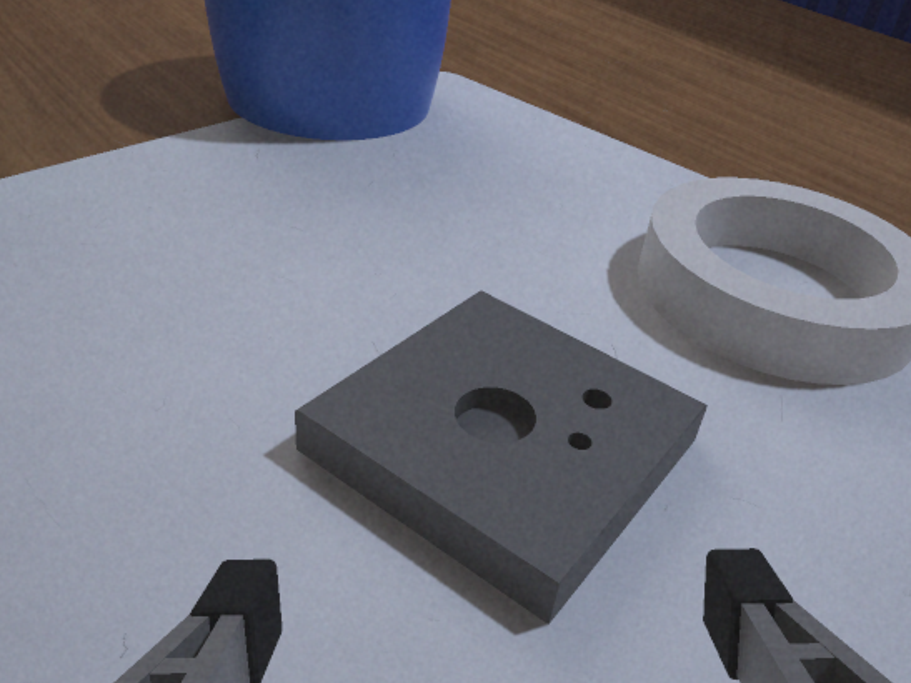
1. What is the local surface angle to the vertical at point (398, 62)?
5°
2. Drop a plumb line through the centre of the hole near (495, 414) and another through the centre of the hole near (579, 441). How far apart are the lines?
2.4 centimetres
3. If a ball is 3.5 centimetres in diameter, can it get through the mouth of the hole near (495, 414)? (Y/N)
N
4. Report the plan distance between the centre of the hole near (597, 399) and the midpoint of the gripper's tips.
10.2 centimetres
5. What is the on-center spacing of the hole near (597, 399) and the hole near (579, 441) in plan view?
1.9 centimetres
